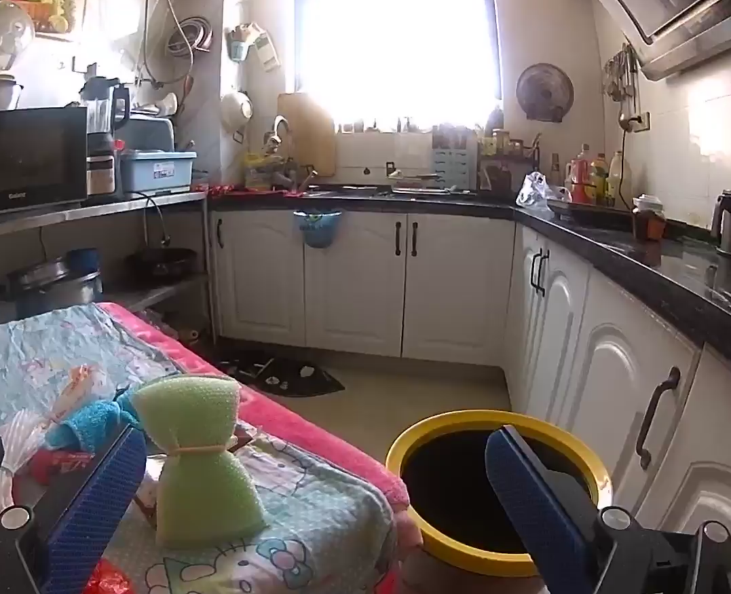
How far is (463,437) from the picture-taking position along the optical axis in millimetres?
534

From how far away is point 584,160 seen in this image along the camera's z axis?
1507 millimetres

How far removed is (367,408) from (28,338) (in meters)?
1.187

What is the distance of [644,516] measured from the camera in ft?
1.153

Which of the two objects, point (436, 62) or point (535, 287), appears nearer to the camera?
point (535, 287)

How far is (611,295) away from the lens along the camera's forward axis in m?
0.588

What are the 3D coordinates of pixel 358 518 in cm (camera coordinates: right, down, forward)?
(-0.2, 17.8, 30.3)

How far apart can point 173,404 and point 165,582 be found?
5.27 inches

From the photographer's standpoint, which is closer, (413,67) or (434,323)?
(434,323)

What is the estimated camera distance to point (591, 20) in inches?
63.75

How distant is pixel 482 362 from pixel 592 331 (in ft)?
3.340

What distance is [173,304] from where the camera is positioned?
5.849ft

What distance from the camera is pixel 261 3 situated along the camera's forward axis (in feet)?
6.345

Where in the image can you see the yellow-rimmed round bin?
(497, 497)

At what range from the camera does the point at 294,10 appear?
1.965 m

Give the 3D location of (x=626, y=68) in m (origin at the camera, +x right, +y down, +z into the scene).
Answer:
(1.195, -1.010, 1.375)

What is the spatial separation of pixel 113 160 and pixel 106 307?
2.066 ft
